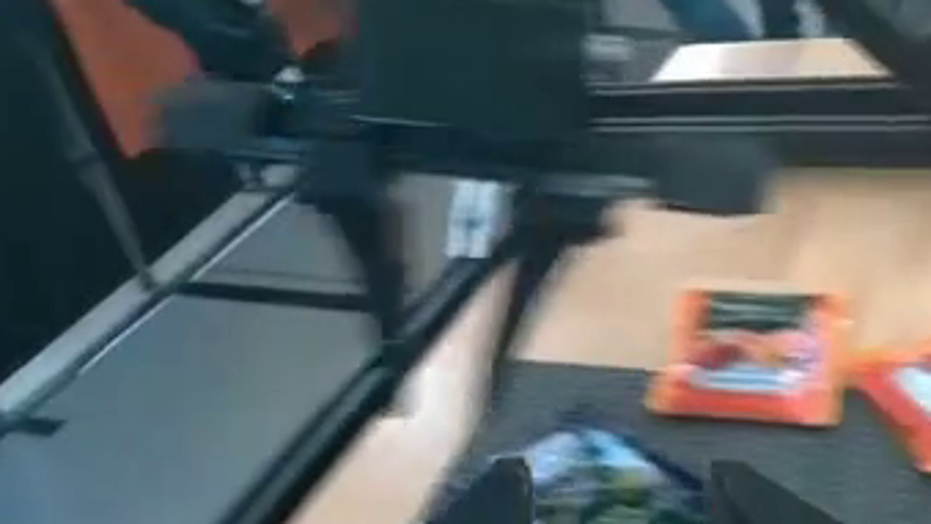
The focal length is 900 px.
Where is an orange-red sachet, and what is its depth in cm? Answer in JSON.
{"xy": [759, 338], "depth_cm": 35.7}
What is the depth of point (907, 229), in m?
0.400
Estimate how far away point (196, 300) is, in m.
2.169
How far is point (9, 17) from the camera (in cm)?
202.3
